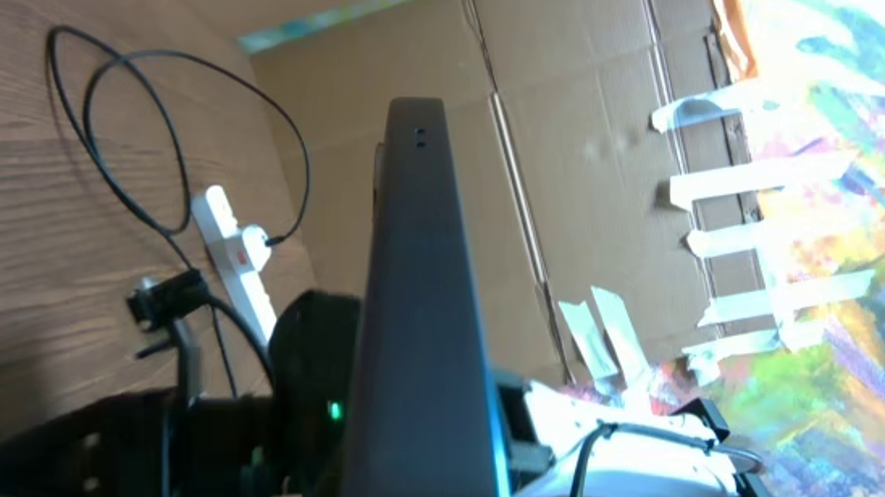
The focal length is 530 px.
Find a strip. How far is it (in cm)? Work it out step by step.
Position in the image: (769, 173)
Endpoints: (671, 195), (848, 165)
Span in the image = √((848 − 671)² + (195 − 165)²) = 180 px
Physical span ≈ 31.8 cm
Depth = focal length × physical span / span in the image = 530 × 31.8 / 180 = 93.6 cm
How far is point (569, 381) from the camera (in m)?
1.06
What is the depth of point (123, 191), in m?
0.46
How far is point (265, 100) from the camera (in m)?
1.03
